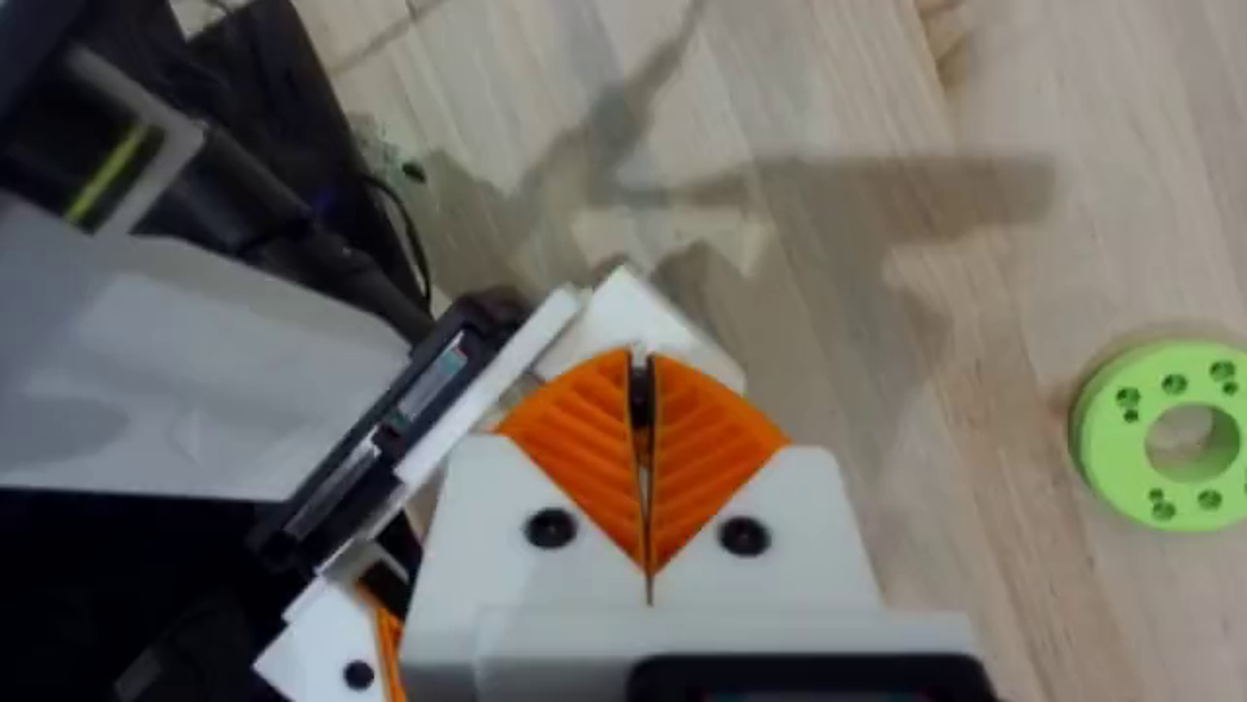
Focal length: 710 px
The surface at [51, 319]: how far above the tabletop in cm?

The surface at [51, 319] is 26.1 cm above the tabletop.

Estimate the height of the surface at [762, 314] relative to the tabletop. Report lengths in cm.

Relative to the tabletop, the height of the surface at [762, 314] is 0.0 cm.

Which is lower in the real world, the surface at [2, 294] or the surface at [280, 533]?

Of the surface at [2, 294] and the surface at [280, 533], the surface at [280, 533] is lower.

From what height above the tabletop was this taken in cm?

The lens's height over the tabletop is 36.8 cm.

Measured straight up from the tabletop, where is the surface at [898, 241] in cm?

Measured up from the tabletop, the surface at [898, 241] is at 0.0 cm.

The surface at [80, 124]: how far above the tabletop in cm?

Measured up from the tabletop, the surface at [80, 124] is at 27.3 cm.

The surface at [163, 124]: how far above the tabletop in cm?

Measured up from the tabletop, the surface at [163, 124] is at 26.1 cm.

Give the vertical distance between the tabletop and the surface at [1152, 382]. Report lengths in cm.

Measured up from the tabletop, the surface at [1152, 382] is at 2.0 cm.

